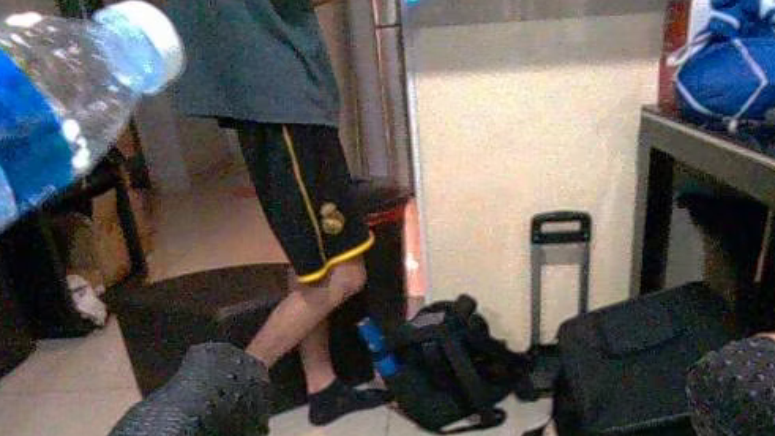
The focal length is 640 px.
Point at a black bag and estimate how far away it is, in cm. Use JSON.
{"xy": [456, 372], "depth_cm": 134.2}
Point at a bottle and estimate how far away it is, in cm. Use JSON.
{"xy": [40, 92], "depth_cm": 19.0}
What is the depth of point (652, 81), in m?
1.378
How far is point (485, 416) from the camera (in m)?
1.386
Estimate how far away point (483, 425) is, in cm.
139.7
